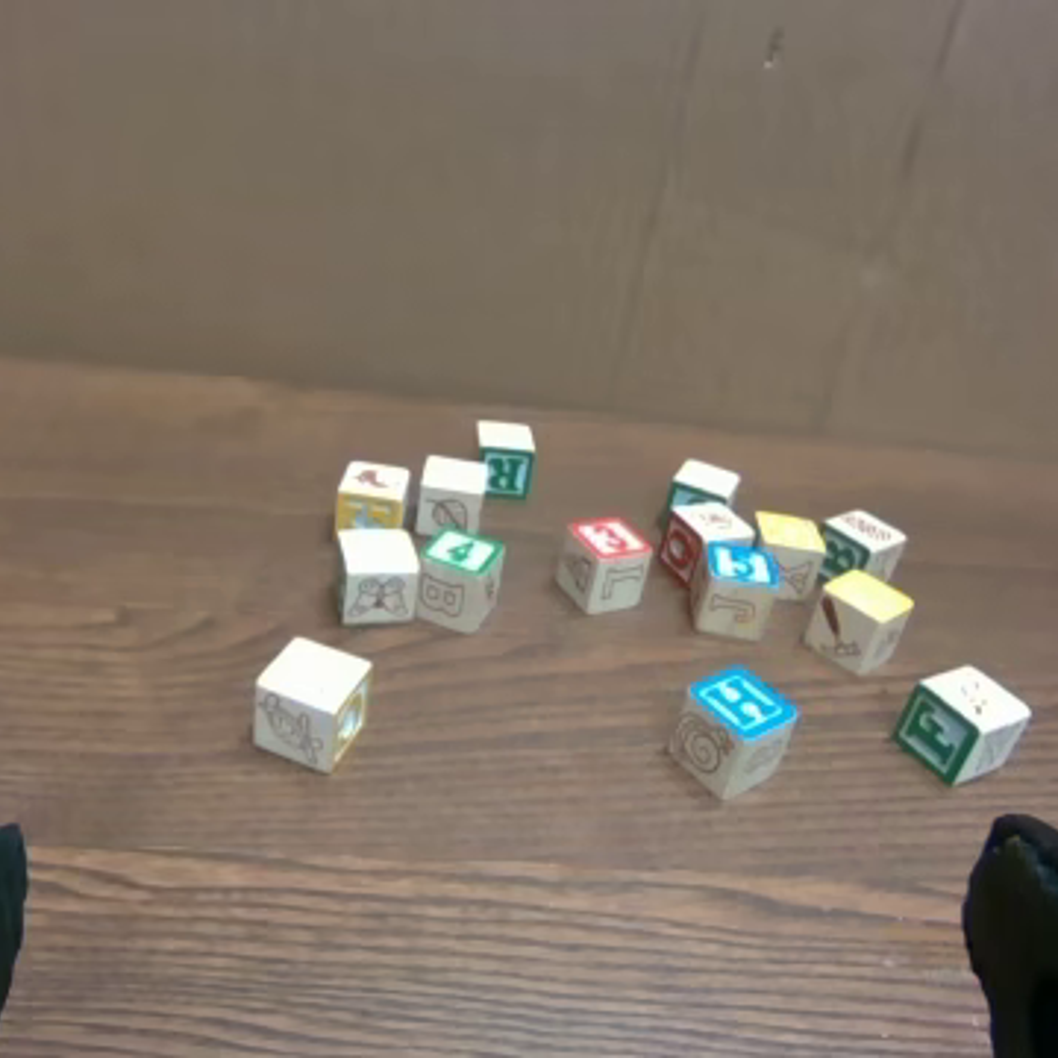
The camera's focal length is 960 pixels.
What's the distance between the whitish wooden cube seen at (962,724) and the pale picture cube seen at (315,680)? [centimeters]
23.9cm
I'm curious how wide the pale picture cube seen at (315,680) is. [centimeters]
4.1cm
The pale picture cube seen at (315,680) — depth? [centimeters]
32.3cm
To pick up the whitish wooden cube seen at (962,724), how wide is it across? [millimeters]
42mm
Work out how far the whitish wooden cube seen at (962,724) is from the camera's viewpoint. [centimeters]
35.4cm
